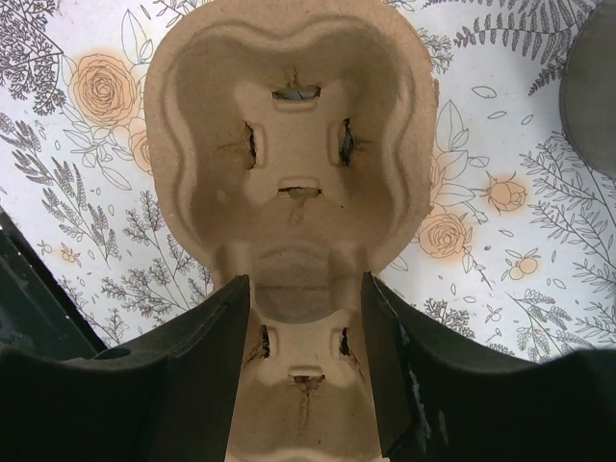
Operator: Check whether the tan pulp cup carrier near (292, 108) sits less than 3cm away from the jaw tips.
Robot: no
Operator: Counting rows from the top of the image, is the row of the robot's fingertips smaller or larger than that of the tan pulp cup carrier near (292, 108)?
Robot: larger
